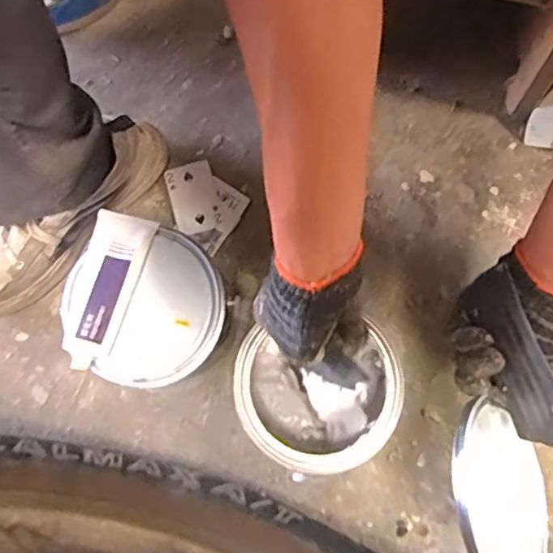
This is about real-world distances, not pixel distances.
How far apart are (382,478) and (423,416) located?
8.0cm

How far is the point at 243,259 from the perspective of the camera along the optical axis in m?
0.72

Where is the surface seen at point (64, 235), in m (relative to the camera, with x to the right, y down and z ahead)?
(-0.236, -0.050, 0.660)

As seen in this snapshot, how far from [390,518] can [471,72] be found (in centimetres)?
53.0

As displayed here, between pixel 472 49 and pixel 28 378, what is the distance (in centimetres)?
66.6

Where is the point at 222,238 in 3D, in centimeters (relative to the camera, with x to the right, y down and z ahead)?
(-6.6, -5.1, 72.1)

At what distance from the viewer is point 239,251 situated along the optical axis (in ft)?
2.36

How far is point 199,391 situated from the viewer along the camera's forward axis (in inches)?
27.27

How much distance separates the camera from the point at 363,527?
2.210ft

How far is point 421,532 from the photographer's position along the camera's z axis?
26.63 inches

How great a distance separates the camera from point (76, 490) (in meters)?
0.55

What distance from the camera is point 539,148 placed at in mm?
714

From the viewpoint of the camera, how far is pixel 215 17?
752 mm

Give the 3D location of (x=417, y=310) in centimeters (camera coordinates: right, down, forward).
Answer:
(16.5, 3.4, 71.3)

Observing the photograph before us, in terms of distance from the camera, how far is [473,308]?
0.48 meters

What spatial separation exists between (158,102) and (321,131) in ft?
1.46

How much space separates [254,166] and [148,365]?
11.78 inches

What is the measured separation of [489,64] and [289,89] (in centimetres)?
49.8
